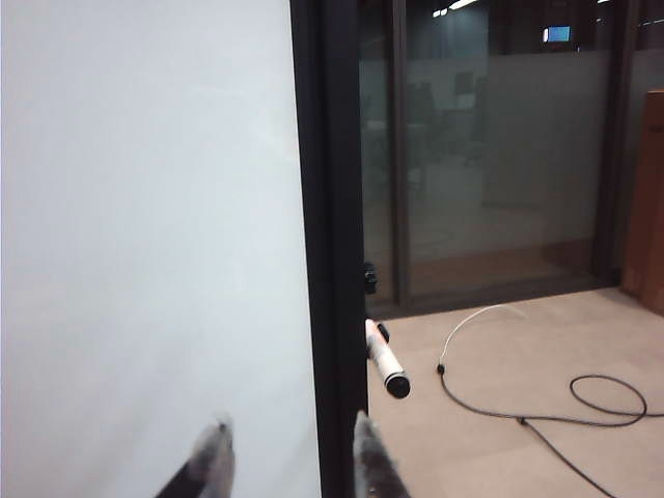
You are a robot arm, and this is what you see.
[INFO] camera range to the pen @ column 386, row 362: 12.3 inches
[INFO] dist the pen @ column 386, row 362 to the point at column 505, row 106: 78.4 inches
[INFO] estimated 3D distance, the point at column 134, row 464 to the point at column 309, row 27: 12.3 inches
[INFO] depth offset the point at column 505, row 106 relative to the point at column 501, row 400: 15.1 inches
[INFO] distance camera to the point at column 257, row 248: 12.1 inches
